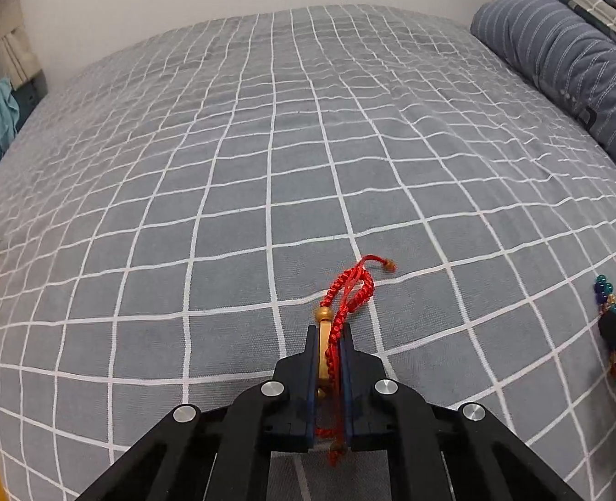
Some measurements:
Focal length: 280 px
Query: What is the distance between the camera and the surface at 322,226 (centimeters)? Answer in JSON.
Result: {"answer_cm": 17}
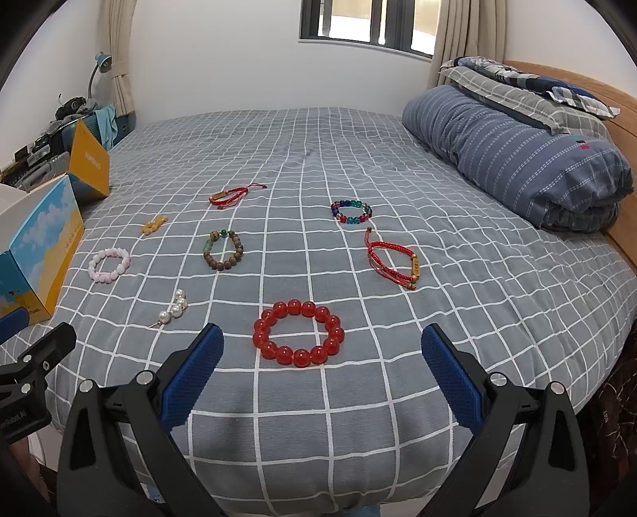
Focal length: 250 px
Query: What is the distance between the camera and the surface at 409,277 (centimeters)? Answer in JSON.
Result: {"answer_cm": 26}
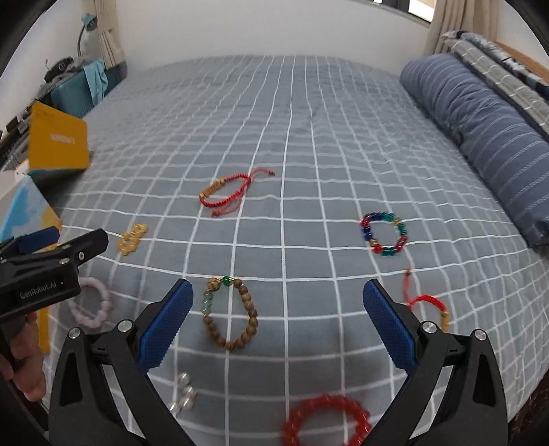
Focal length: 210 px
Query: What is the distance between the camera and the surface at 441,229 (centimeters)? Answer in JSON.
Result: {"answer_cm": 23}
